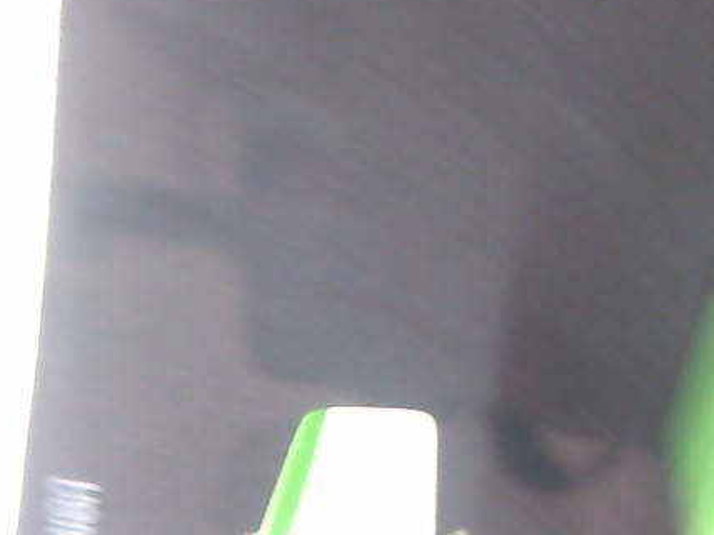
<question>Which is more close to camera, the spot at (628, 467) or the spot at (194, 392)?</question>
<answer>The spot at (628, 467)</answer>
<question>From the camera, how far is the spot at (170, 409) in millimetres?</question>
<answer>Roughly 197mm</answer>
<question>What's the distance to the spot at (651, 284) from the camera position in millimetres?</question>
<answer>Roughly 149mm</answer>
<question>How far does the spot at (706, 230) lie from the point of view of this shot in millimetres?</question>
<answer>Roughly 143mm</answer>
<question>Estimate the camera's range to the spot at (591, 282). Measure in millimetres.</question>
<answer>Roughly 153mm</answer>
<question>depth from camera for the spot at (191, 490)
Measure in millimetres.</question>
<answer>Roughly 201mm</answer>
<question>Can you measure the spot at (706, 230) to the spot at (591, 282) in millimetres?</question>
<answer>Roughly 24mm</answer>
